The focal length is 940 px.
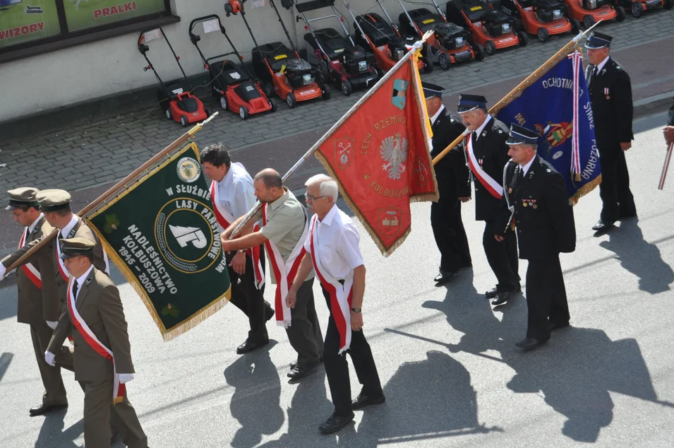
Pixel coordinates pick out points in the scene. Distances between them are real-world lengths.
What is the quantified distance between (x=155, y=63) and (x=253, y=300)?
26.1ft

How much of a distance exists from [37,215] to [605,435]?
4419mm

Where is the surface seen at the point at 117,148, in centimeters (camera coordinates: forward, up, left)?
(1350, 108, 317)

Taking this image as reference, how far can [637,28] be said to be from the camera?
16359mm

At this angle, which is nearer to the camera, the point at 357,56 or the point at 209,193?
the point at 209,193

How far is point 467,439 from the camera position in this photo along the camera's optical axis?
21.3ft

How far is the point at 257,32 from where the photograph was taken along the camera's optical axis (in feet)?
51.2

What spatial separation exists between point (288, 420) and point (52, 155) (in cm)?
788

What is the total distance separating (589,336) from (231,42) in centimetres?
880

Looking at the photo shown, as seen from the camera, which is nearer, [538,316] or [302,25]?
[538,316]

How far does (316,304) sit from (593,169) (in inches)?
110

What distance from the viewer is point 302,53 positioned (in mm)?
15830

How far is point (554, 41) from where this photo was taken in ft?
52.9

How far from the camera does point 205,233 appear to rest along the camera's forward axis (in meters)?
7.02

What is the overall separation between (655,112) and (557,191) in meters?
6.35

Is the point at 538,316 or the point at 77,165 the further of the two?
the point at 77,165

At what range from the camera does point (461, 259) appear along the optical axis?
9.01 meters

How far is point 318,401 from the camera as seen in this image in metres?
7.14

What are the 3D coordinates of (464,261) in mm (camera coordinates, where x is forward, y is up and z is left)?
(9046, -364, -1223)

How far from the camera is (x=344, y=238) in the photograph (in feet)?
21.2

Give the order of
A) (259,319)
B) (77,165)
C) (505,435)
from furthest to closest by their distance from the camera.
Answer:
(77,165) > (259,319) > (505,435)

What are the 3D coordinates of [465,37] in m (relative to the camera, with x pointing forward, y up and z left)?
(15.49, 3.08, -2.12)

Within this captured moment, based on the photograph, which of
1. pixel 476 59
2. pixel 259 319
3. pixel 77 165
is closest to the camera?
pixel 259 319
